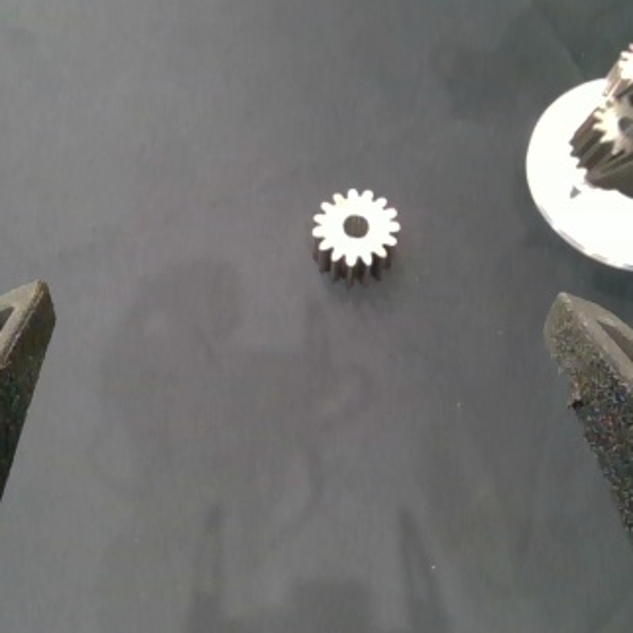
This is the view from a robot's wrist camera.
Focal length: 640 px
Query: To keep a tool well away from the smaller gear at (630,61), on which side of the small gear at (354,223) should it wait, right or left in the image?
Result: left
Query: If a vertical line is drawn on the image halfway between the smaller gear at (630,61) and the small gear at (354,223), is the smaller gear at (630,61) to its left or right?
Result: right
